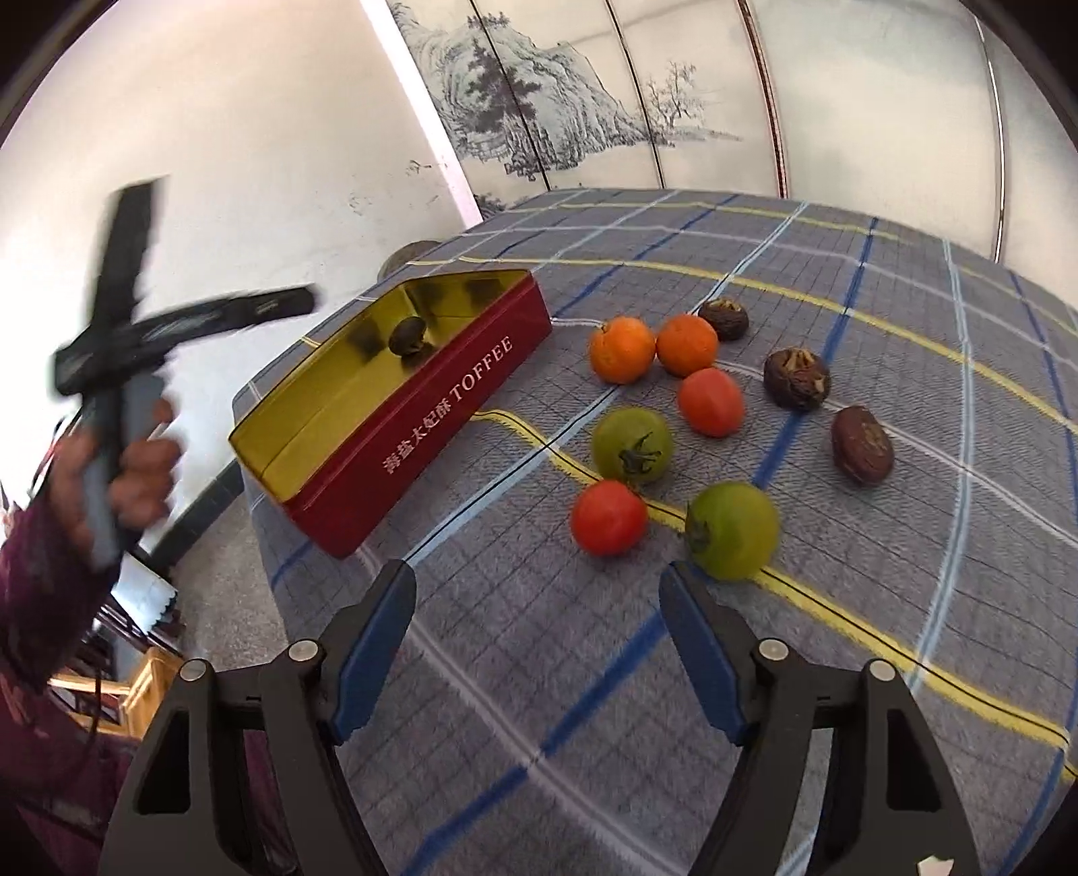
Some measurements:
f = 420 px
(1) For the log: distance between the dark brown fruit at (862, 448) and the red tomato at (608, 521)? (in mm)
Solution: Just about 114 millimeters.
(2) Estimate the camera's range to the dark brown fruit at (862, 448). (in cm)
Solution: Close to 13.4 centimeters.
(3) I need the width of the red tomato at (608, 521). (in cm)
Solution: My estimate is 3.0 centimeters.
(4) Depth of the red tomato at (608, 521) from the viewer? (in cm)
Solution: The red tomato at (608, 521) sits about 15.3 centimeters away.
